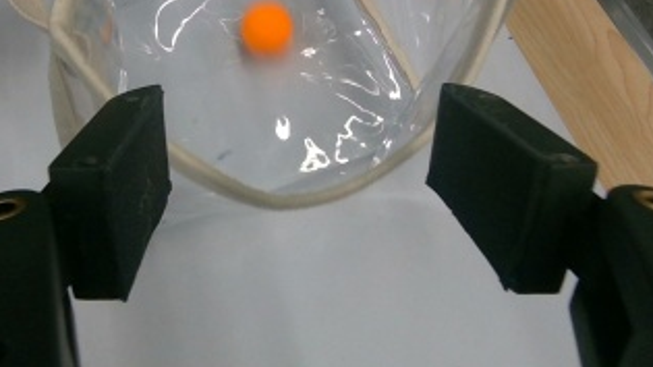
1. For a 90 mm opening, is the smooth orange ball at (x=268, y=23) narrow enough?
Yes
